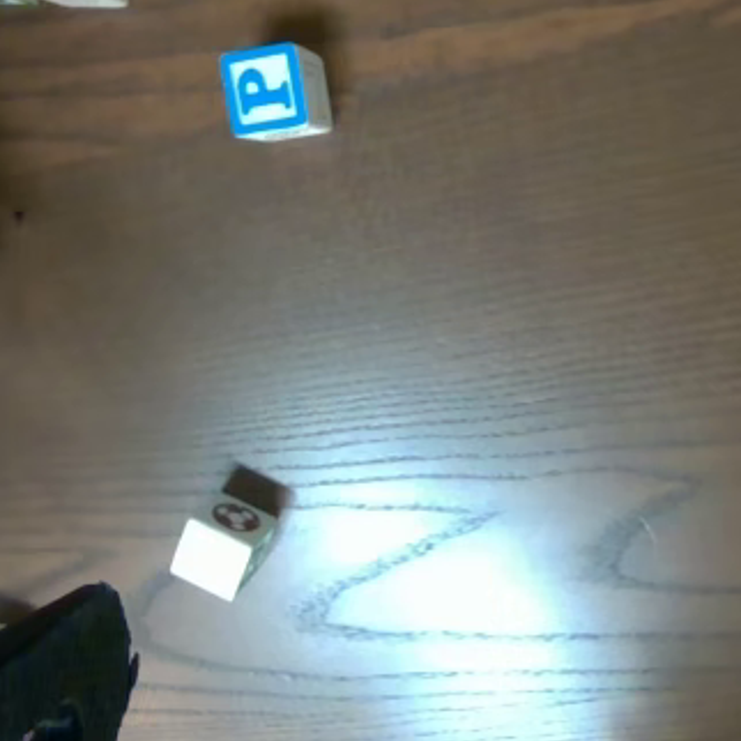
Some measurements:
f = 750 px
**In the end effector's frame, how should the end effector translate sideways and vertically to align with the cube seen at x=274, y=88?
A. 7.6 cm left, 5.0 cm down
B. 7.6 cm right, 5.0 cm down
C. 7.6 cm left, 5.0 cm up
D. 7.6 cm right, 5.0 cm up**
C

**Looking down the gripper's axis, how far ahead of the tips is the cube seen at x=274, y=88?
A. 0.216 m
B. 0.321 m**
A

